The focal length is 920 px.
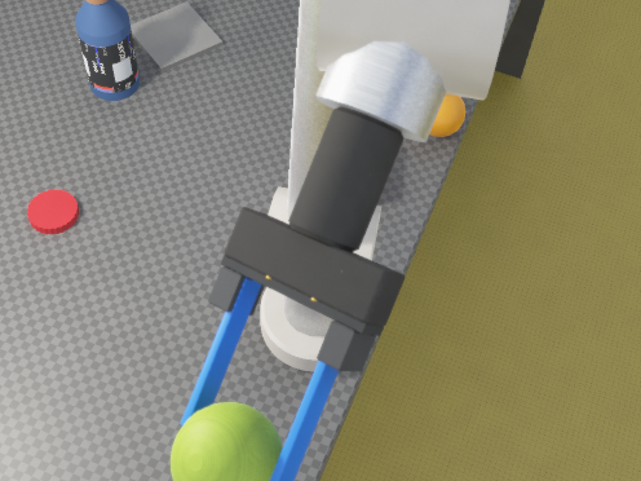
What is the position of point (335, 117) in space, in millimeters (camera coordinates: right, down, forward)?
(8, -70, 521)

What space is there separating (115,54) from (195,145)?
0.475 ft

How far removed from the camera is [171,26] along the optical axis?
124.5 cm

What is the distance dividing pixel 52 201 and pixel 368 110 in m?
0.663

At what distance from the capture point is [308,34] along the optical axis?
0.676 meters

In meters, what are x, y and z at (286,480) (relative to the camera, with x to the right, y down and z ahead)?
(-0.019, 0.135, 0.521)

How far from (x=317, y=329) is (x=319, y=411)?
0.418 m

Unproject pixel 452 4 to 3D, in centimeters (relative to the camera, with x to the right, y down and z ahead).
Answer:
(7.0, -12.5, 48.2)

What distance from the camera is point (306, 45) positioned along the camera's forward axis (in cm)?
68.4

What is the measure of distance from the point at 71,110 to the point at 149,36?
15.5 centimetres

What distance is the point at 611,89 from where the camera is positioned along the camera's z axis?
6.925 feet

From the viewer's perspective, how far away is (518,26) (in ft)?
6.572

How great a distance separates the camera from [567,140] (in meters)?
2.017

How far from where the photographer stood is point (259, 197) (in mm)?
1097

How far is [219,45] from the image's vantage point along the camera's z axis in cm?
123.5

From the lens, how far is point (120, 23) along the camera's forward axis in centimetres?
108.9
